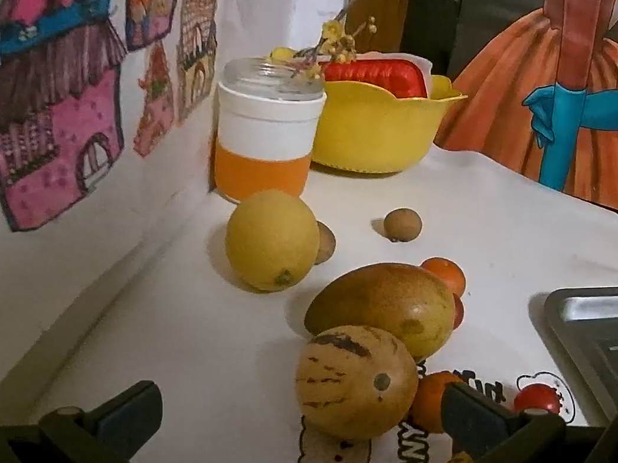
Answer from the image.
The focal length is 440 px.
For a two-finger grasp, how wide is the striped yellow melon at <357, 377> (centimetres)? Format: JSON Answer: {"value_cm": 5.1}
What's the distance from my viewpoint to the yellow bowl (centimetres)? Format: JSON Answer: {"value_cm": 37.4}
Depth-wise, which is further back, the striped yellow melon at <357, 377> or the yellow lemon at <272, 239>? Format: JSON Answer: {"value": "yellow lemon"}
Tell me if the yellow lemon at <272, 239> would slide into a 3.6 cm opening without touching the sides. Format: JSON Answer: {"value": false}
